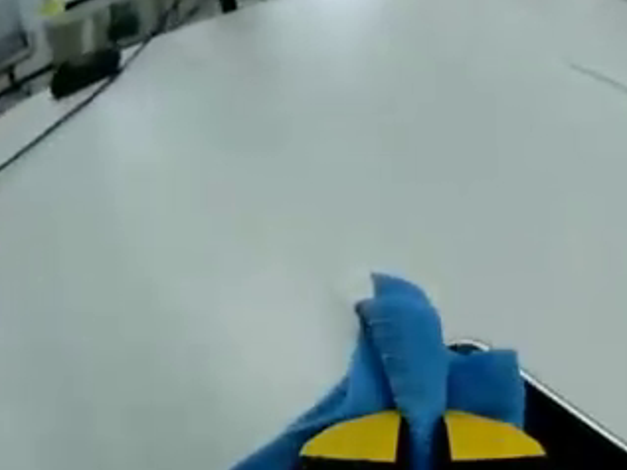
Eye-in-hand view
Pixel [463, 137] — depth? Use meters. 0.25 m.
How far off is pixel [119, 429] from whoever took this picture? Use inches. 6 in.
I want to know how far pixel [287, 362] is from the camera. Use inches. 6 in.
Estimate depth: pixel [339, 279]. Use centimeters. 18 cm.
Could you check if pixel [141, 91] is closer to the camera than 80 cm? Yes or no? Yes.
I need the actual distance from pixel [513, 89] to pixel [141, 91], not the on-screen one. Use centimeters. 35 cm.
